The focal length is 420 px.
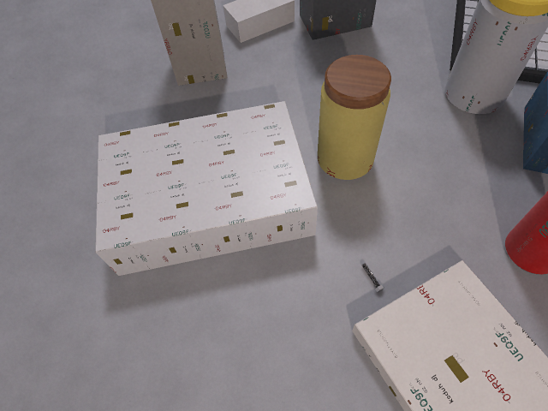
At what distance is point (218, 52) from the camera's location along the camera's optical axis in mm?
542

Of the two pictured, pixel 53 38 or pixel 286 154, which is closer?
pixel 286 154

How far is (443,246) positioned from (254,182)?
0.21m

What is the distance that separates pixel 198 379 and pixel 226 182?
185 millimetres

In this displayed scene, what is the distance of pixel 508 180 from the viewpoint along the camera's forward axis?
47.0cm

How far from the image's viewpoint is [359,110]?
0.39m

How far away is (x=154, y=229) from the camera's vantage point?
391 mm

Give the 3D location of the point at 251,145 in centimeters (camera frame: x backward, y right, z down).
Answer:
(-43.8, -2.4, -6.2)

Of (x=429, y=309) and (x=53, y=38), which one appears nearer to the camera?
(x=429, y=309)

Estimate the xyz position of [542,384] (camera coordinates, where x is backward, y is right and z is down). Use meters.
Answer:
(-0.338, 0.218, 0.146)

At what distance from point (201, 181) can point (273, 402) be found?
0.21 meters

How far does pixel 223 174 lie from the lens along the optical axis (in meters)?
0.42

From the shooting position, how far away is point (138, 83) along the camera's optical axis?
0.58 m

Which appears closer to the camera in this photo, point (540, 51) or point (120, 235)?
point (120, 235)

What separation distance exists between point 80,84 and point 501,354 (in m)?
0.60

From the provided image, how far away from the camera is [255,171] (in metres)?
0.42

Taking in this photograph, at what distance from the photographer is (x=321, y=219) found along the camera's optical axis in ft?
1.50
